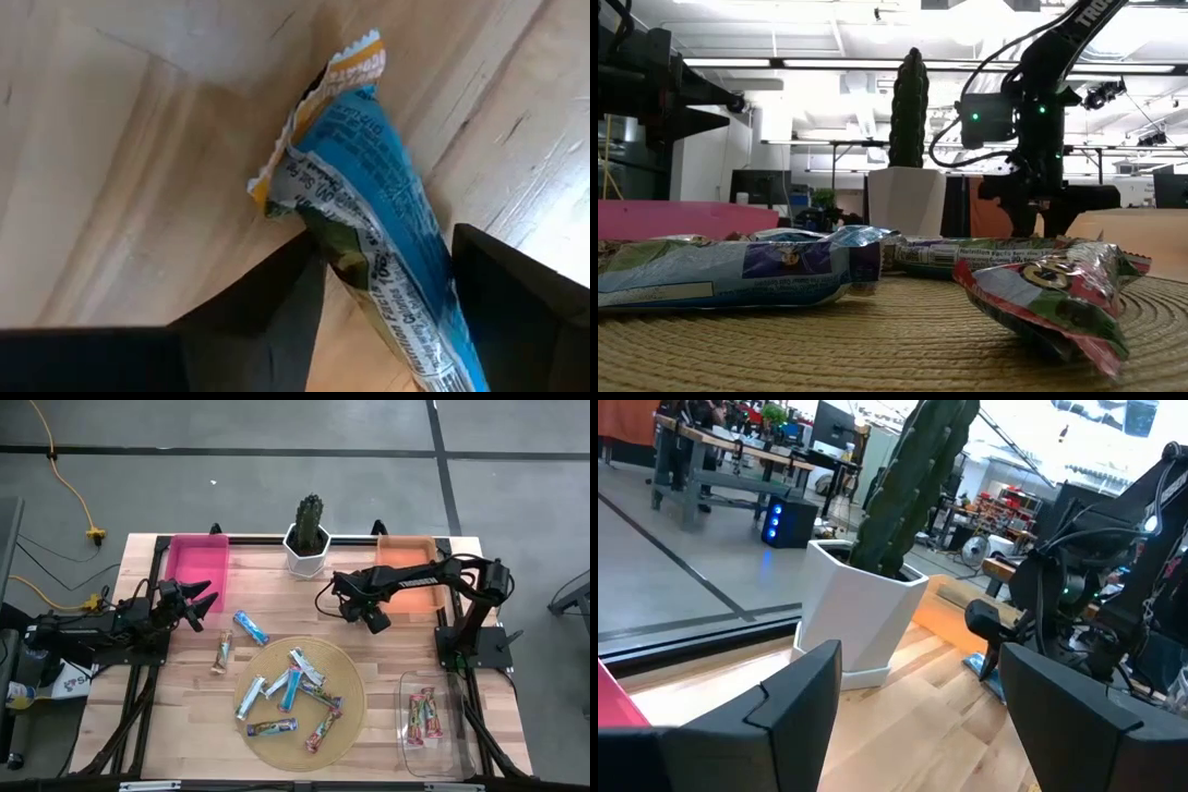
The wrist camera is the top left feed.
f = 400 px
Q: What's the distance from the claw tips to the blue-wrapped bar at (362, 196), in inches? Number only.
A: 1.4
